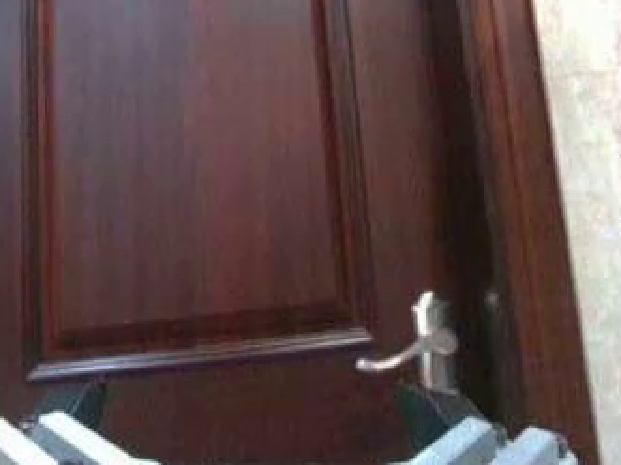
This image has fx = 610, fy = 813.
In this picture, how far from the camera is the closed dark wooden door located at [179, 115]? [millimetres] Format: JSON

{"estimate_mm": 786}

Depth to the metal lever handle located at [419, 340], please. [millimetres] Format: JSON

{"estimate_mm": 770}

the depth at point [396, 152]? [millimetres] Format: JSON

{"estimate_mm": 801}

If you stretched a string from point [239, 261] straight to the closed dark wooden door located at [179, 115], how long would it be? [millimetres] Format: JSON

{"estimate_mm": 166}

